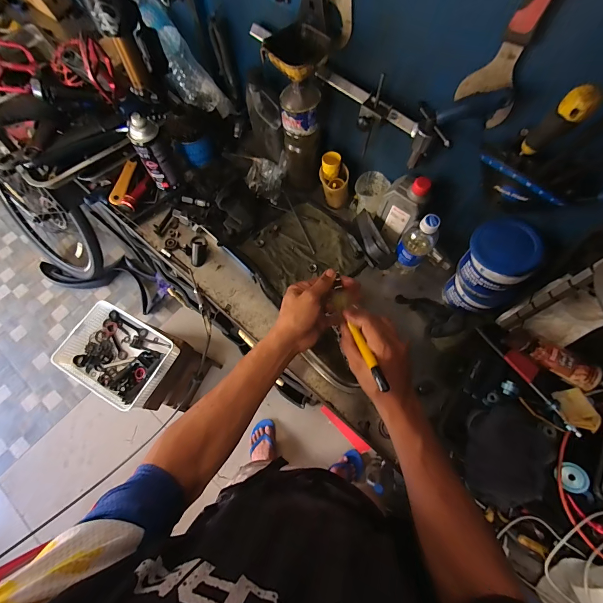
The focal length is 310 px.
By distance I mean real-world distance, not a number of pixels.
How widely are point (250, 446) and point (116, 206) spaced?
41.37 inches

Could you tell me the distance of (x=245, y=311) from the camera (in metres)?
0.662

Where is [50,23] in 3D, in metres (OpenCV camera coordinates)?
(-0.856, -0.949, 1.069)

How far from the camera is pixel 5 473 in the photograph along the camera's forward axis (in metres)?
1.328

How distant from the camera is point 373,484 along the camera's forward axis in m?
1.035

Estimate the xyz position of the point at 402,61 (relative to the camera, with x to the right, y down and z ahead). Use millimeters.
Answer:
(154, -367, 478)

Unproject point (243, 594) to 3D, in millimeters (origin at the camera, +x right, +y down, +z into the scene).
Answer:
(-41, 207, 222)

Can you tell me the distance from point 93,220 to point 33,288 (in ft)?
1.594

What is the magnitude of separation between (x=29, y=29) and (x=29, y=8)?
28.1cm

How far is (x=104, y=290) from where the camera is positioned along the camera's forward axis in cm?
161.1

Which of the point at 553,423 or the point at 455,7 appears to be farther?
the point at 553,423

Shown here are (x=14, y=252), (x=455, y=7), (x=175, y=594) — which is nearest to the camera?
(x=175, y=594)

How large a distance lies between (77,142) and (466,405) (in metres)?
0.967

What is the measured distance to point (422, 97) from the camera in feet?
1.595

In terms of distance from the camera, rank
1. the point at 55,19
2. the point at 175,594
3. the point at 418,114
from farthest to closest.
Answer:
the point at 55,19, the point at 418,114, the point at 175,594

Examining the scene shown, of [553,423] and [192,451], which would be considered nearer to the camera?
[192,451]

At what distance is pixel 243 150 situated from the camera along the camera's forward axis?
0.824 meters

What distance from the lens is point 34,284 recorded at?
166.7 cm

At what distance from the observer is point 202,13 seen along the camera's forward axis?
26.28 inches

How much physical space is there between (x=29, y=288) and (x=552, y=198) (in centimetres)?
217.9

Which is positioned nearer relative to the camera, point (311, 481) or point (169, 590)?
point (169, 590)

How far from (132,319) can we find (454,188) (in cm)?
108.2

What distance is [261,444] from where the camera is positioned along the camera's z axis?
1.328m
